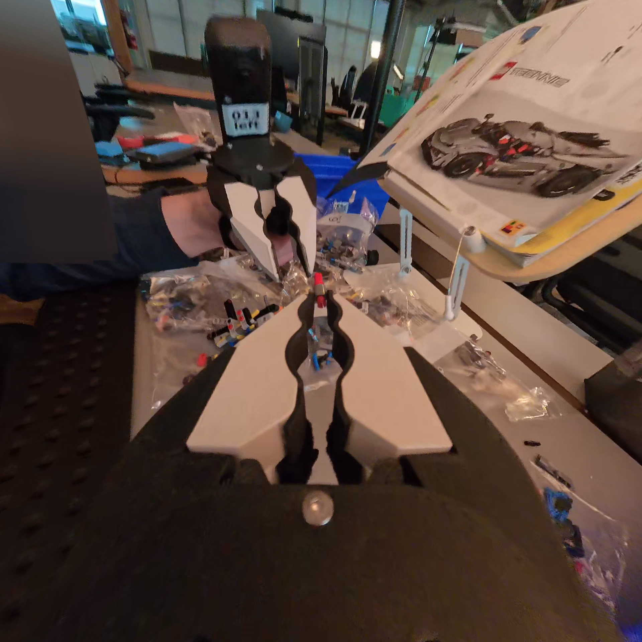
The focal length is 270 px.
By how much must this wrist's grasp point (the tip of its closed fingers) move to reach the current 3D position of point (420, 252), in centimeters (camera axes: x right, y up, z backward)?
(23.3, 14.6, -47.9)

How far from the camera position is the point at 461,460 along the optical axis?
0.061 meters

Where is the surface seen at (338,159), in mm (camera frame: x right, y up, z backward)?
(52, 469, -783)

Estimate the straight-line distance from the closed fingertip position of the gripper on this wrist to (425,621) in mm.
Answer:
129

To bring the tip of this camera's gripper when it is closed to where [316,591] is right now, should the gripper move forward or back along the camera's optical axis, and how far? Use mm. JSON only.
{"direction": "back", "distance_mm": 112}

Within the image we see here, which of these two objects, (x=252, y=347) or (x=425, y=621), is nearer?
(x=425, y=621)

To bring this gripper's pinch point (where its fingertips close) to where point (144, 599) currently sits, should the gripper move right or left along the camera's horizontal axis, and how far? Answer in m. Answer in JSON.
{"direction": "left", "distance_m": 0.026}

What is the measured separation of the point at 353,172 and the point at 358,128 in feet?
8.612

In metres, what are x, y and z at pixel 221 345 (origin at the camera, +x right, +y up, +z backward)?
(-0.117, -0.029, -0.317)

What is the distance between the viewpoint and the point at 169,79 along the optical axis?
67.94 inches

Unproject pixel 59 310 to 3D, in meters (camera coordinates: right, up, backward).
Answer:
(-0.314, 0.013, -0.323)

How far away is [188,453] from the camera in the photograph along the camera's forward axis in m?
0.062

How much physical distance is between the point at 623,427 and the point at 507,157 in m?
0.344

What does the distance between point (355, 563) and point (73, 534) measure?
24.7 cm

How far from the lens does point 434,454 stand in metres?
0.063

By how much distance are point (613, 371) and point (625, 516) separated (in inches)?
6.62

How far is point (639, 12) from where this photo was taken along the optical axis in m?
0.283

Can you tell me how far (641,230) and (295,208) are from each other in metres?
1.333

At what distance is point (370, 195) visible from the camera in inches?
26.43

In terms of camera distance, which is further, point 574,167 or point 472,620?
point 574,167

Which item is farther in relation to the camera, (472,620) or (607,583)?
(607,583)

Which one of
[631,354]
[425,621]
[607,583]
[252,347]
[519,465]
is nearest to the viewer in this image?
[425,621]

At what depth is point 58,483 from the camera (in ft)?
0.662

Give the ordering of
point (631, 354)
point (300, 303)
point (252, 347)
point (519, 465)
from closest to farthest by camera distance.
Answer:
point (519, 465), point (252, 347), point (300, 303), point (631, 354)

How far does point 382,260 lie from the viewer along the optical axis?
1.884 feet

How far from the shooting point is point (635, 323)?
3.049ft

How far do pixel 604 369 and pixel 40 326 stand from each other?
0.703m
